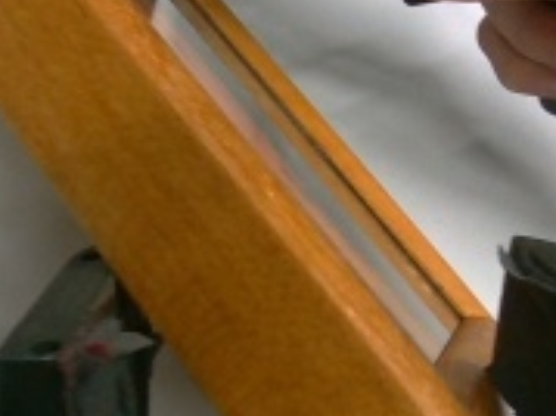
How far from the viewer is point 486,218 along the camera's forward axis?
0.233 metres

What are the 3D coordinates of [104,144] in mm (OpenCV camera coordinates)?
(-22, -8, 84)

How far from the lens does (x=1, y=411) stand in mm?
67

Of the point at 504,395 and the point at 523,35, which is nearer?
the point at 504,395

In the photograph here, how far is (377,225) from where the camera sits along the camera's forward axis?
15.6 cm

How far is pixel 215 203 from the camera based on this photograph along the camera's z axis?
0.081 metres

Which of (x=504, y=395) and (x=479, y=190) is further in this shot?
(x=479, y=190)

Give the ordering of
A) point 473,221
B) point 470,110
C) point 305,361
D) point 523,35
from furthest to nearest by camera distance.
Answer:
point 470,110 > point 473,221 > point 523,35 > point 305,361

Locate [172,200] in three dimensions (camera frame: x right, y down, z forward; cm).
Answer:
(-1.3, -0.1, 8.2)

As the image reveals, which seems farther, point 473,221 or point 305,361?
point 473,221

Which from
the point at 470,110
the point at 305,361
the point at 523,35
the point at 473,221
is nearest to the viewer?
the point at 305,361

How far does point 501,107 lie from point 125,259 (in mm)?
229

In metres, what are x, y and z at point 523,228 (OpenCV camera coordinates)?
(0.086, 0.007, 0.239)

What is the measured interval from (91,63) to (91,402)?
41mm

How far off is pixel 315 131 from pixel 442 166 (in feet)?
0.300

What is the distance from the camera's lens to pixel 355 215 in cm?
15.5

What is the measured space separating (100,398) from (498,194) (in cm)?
20.0

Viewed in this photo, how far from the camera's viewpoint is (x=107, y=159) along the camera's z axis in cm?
8.4

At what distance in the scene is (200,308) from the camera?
82 mm

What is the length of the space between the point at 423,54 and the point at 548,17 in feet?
0.307

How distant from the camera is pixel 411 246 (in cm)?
15.5

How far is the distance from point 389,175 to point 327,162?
0.226 ft

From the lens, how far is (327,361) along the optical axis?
0.255ft
